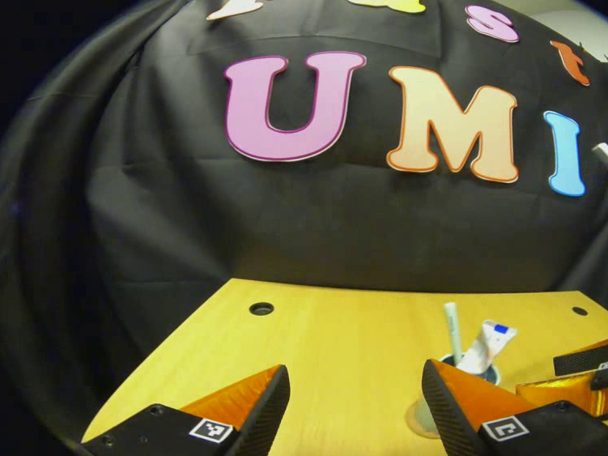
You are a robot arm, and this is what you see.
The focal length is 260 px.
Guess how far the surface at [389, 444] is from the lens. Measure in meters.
Approximately 0.186 m.

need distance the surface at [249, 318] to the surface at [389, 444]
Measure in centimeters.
Just about 37.8 cm.

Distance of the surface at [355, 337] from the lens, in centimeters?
About 42.7 cm from the camera.

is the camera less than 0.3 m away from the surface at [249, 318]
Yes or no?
No

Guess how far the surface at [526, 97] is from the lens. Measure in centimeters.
43.4 cm, roughly.

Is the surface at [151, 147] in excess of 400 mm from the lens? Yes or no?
Yes

